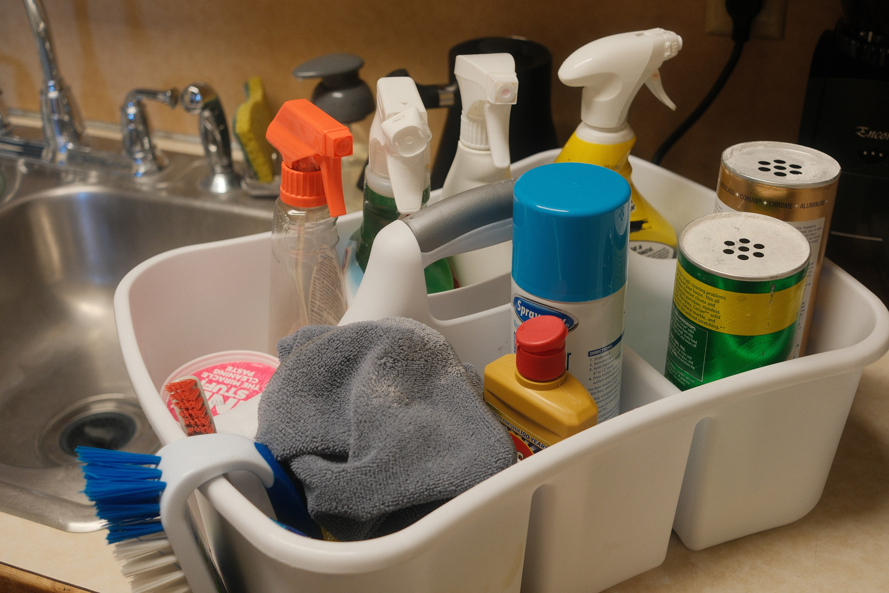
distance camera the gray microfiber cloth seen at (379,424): 600 millimetres
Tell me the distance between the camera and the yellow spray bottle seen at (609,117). 748 millimetres
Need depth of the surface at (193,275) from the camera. 797 millimetres
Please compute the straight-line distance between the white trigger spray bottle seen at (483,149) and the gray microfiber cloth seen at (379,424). 239 millimetres
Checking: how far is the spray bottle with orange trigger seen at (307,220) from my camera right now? 745 millimetres
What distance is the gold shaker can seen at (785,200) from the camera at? 669 millimetres
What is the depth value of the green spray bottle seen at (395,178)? 695 millimetres
